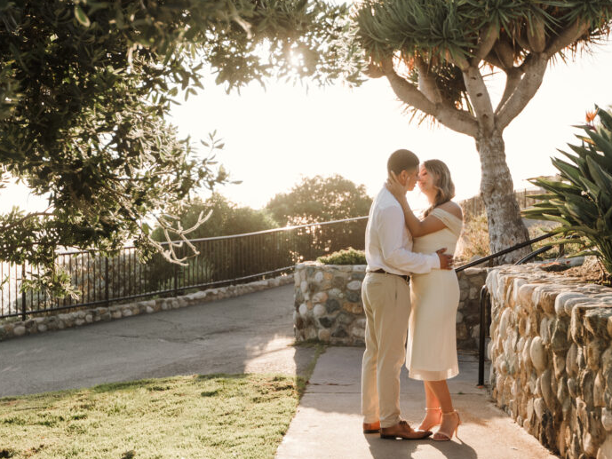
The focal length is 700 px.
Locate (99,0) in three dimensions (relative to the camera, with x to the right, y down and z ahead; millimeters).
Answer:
(-854, -944, 2955)

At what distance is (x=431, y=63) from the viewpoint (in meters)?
14.5

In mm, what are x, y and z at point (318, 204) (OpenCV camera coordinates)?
(375, -731, 20836)

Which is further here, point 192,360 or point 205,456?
point 192,360

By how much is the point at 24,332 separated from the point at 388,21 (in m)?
8.65

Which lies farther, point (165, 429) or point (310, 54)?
point (165, 429)

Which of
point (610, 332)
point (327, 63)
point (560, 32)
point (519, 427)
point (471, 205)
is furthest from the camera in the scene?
point (471, 205)

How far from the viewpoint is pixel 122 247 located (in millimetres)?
5294

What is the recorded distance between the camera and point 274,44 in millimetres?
4389

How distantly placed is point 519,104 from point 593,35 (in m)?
2.51

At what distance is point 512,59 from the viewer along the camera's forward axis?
14394 mm

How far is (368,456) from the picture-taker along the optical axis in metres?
4.84

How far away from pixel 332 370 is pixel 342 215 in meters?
12.8

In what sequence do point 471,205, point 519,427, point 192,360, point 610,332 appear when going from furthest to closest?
1. point 471,205
2. point 192,360
3. point 519,427
4. point 610,332

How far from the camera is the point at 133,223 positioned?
4.88m

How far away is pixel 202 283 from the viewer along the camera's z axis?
51.9ft

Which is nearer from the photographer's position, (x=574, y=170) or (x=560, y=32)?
(x=574, y=170)

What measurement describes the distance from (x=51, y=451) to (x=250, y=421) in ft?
5.25

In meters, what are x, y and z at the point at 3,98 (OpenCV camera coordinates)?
(-1.09, -0.47, 2.58)

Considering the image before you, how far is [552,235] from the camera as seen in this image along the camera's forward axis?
6.66 m

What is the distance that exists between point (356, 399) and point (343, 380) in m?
0.97

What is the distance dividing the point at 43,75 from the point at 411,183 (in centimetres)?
270

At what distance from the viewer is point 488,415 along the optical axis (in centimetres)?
612
